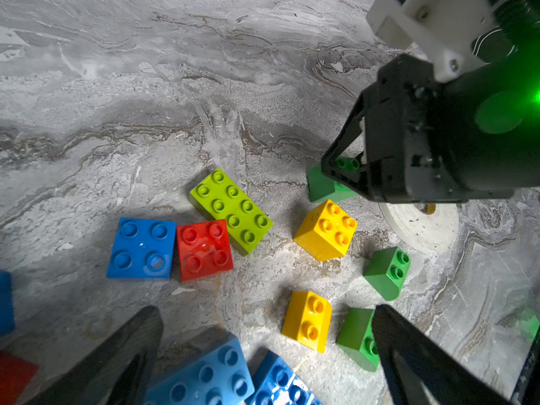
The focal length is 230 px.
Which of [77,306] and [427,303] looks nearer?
[77,306]

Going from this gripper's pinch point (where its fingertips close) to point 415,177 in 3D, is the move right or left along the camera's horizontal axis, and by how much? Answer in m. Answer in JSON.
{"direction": "right", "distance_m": 0.071}

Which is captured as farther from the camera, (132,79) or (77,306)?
(132,79)

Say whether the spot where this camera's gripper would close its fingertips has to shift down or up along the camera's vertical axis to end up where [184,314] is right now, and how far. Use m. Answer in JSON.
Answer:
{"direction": "down", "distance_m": 0.027}

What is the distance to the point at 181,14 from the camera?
25.2cm

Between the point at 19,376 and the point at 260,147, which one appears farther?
the point at 260,147

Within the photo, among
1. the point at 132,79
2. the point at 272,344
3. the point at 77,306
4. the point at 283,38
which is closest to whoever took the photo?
the point at 77,306

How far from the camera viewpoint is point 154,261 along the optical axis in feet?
0.438

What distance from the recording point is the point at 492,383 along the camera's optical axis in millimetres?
235

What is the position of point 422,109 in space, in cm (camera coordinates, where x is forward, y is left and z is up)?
(11.3, -7.7, 4.4)

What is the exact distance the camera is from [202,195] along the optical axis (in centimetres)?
17.2

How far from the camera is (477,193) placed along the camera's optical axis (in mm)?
119

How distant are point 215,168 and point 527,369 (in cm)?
38.9

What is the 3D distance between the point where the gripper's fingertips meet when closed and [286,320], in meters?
0.096

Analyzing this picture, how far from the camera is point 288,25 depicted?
0.314 meters

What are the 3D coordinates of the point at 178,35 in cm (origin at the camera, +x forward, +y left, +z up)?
(24.1, 10.0, 17.2)

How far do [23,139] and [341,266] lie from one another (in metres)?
0.273

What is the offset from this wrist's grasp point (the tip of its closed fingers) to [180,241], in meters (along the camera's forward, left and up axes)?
(0.044, 0.055, 0.024)

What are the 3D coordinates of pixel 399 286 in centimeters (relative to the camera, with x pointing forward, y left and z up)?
(19.9, -11.2, -6.7)

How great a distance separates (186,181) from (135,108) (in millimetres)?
78

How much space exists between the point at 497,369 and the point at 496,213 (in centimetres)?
20.0

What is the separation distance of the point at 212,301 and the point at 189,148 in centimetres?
12.3

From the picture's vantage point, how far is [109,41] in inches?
8.26

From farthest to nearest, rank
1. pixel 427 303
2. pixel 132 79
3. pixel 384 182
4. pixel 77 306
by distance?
pixel 427 303 > pixel 132 79 > pixel 77 306 > pixel 384 182

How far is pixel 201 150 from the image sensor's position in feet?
0.682

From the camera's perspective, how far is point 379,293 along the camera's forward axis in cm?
22.2

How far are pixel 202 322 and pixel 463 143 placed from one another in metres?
0.184
